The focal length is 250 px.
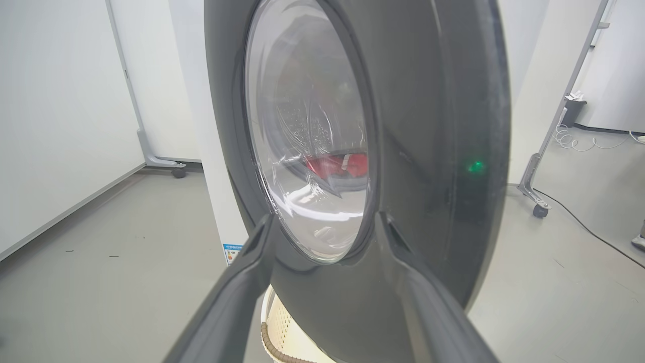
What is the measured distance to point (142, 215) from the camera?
0.643 metres

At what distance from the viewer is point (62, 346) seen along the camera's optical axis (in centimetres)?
36.7

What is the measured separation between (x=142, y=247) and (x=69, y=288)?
143mm

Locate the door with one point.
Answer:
[433,126]

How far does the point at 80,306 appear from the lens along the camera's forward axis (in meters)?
0.426

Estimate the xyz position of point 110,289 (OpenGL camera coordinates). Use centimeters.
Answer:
(-41.7, -22.9, -46.2)

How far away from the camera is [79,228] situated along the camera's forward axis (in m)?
0.576

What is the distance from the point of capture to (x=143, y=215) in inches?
25.22

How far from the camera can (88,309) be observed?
1.392 ft

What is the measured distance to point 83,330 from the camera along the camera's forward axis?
0.394 m

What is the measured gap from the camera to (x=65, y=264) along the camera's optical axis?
49.1 centimetres

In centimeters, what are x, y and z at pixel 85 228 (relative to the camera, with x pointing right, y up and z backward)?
(-58.4, -13.5, -57.9)

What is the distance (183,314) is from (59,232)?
1.334 feet
